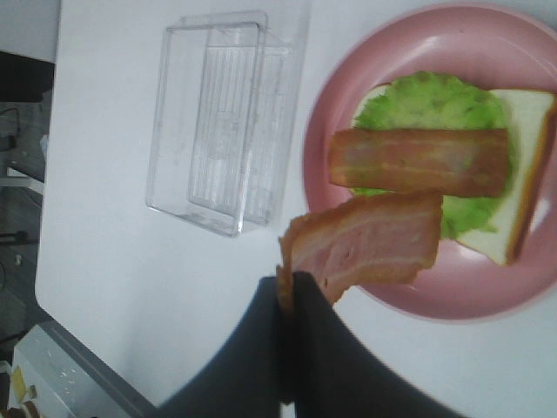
<question>Report the point-to-point distance between the sandwich at (x=418, y=161) and the surface at (x=384, y=101). In m, please.</question>
<answer>approx. 0.05 m</answer>
<question>How far from the camera would you say the surface at (x=171, y=396) is? In m, please.</question>
<answer>approx. 0.51 m</answer>
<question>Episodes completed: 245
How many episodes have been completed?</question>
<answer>245 episodes</answer>
<question>the depth at the sandwich at (x=418, y=161)? In m, please.</question>
<answer>approx. 0.30 m</answer>
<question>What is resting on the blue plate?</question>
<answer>The plate is pink, not blue; it holds bread, lettuce and a bacon strip.</answer>
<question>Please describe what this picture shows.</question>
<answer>A dark gripper holds a strip of bacon near a pink plate bearing bread, lettuce and another strip of bacon, with a clear plastic container beside it on a white table.</answer>
